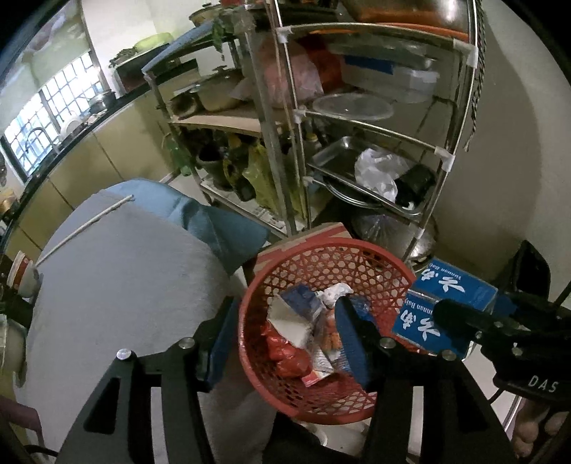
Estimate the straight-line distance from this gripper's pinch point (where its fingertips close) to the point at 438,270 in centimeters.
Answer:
13.2

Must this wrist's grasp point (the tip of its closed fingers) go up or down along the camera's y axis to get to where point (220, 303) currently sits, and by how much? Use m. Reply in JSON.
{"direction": "down", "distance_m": 0.031}

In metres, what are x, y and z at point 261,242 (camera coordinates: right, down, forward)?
(-0.056, -0.006, 0.505)

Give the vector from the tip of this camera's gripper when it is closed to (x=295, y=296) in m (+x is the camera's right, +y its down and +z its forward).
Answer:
(0.015, 0.038, 0.172)

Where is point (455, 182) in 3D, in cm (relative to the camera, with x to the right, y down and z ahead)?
(62.5, -22.9, 60.4)

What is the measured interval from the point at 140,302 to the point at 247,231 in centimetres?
30.4

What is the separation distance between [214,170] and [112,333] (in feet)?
2.579

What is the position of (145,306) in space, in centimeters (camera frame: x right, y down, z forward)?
(-17.4, 7.7, 22.5)

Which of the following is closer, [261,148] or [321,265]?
[321,265]

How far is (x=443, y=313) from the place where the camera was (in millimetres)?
106

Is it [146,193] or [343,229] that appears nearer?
[146,193]

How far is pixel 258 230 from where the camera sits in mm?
527

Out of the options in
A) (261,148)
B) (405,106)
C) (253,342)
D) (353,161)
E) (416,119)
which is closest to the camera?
(253,342)

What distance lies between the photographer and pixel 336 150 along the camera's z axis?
22.33 inches

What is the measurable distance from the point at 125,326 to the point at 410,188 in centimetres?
55.4

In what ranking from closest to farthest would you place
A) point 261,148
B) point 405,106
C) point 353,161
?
1. point 405,106
2. point 353,161
3. point 261,148

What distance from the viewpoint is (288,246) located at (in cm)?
47.8

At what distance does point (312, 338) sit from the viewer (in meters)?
0.285

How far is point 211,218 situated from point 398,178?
40.6 centimetres

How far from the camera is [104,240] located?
0.321 metres

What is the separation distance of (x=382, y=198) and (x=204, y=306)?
1.229 feet

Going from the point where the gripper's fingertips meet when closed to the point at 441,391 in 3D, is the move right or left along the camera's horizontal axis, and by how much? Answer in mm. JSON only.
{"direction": "right", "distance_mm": 51}

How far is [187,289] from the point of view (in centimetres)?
22.9

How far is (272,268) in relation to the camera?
0.294m

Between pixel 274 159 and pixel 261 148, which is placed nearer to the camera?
pixel 274 159

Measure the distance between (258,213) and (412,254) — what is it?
578 mm

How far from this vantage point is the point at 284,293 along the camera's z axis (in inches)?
11.94
